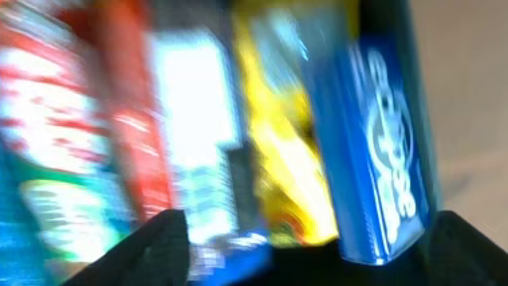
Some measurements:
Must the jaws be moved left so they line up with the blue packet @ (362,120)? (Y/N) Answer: N
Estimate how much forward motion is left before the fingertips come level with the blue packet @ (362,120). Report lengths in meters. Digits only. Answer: 0.062
